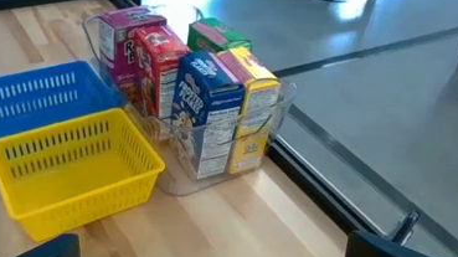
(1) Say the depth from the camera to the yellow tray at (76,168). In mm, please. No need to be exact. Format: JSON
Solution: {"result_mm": 468}
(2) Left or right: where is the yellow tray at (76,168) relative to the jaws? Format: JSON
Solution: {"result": "left"}
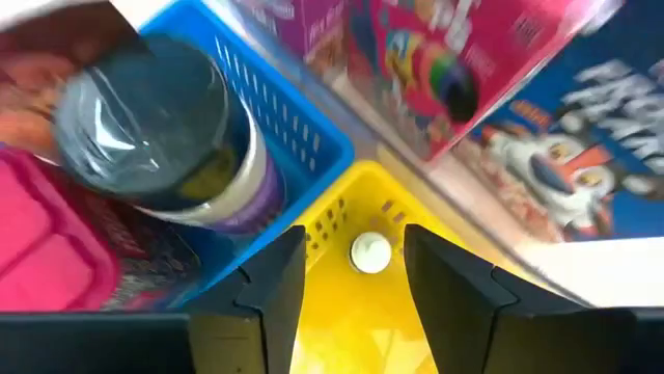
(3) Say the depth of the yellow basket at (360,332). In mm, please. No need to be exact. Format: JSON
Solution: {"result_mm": 173}
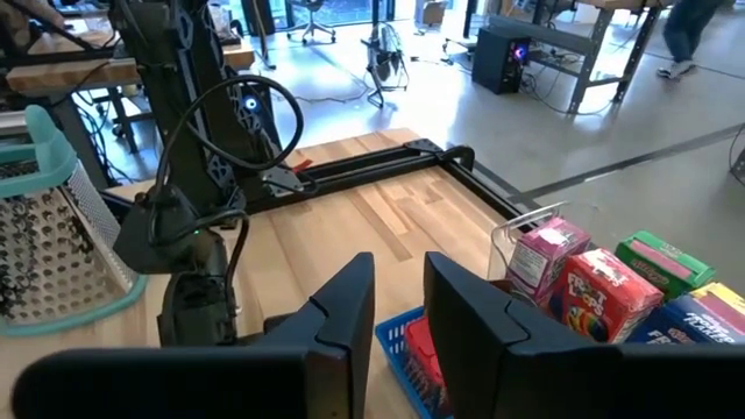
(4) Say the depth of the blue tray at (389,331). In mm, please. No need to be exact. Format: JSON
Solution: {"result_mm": 392}
